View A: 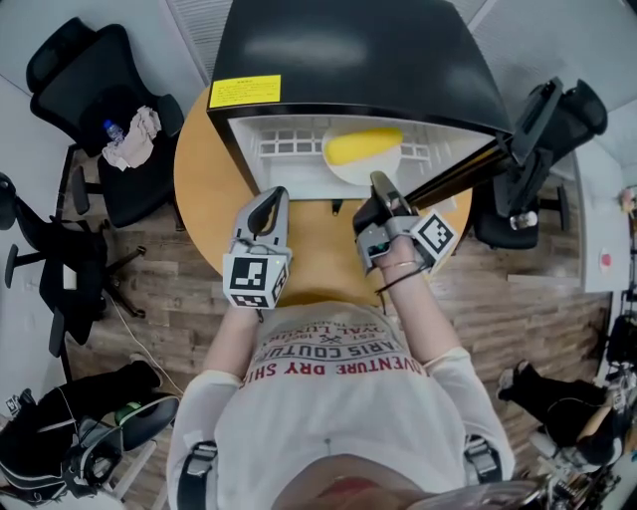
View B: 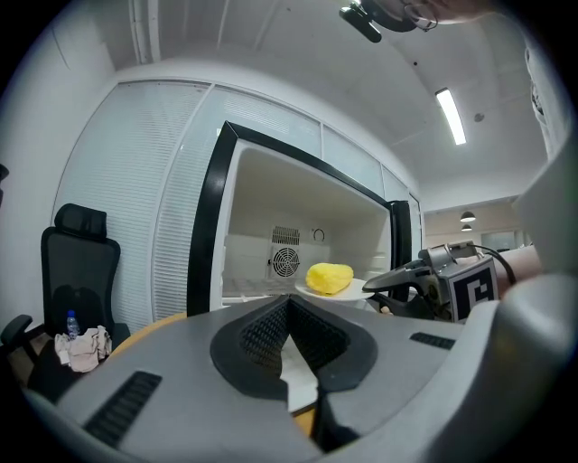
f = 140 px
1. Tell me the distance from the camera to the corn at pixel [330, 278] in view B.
20.2 centimeters
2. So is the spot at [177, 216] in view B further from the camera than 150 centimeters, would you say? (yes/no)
No
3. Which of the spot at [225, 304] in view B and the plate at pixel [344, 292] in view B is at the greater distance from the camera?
The plate at pixel [344, 292] in view B
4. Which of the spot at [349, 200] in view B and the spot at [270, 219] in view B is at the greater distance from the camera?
The spot at [270, 219] in view B
